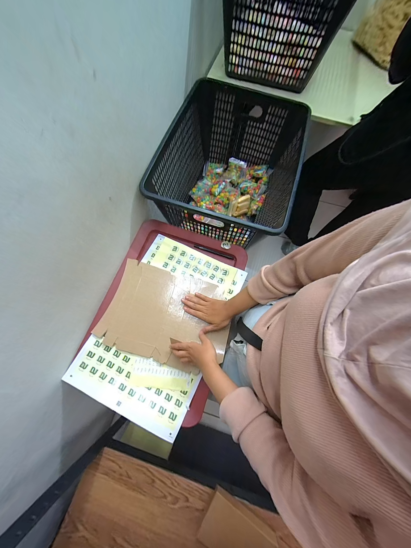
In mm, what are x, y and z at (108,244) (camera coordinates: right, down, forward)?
(-260, -80, 508)

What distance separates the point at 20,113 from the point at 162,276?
42.1 cm

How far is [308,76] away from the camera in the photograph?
0.78 meters

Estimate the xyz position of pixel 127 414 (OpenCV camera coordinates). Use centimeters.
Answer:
(-19.3, 34.9, 47.0)

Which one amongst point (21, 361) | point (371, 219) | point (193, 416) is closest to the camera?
point (371, 219)

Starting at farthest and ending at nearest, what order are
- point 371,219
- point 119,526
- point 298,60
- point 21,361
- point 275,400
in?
point 298,60, point 119,526, point 21,361, point 275,400, point 371,219

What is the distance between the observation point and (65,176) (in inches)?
12.96

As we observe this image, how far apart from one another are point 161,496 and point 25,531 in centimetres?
35.9

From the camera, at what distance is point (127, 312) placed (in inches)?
22.04

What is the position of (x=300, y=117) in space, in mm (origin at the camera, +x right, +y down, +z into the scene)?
(343, -567, 684)

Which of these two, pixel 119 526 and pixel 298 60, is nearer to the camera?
pixel 119 526

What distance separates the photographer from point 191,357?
459 millimetres

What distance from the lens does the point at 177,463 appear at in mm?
629

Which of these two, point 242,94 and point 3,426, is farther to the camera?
point 242,94

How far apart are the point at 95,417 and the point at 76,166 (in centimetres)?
87.1

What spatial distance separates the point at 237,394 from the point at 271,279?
0.23 m

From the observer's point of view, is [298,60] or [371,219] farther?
[298,60]

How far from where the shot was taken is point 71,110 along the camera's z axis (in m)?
0.30

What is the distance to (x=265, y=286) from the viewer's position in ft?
1.31

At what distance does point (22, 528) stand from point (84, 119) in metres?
0.73

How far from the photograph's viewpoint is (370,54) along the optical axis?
0.74m

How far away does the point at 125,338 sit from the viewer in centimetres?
53.4

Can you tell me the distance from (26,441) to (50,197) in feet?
1.88
